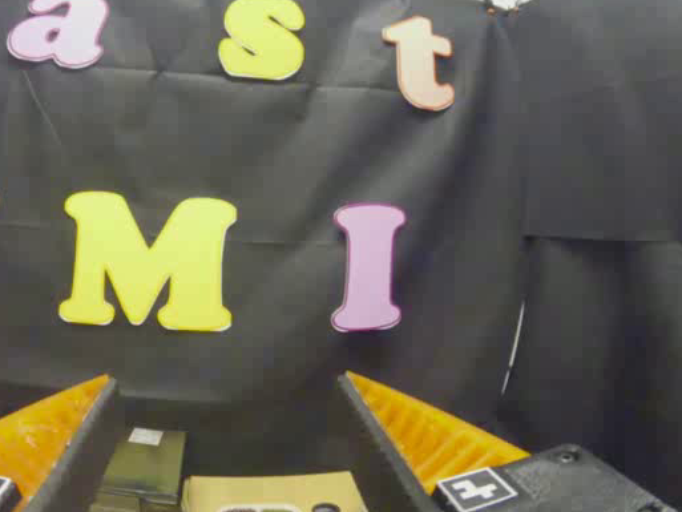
[request] How far is the surface at 105,504 from where the picture was taken, in millimetres?
[reply] 391
[request] Which of the surface at 472,273 or the toaster oven at pixel 137,508 is the shorter distance from the camera?
[reply] toaster oven at pixel 137,508
[request] What's the camera's distance to the surface at 552,311, in millimetres?
[reply] 954
[request] distance from camera to the surface at 99,351, in millimetres?
[reply] 742
[request] Please determine how far apart the toaster oven at pixel 137,508 and the surface at 472,273 are. Give it in millimetres.
[reply] 858
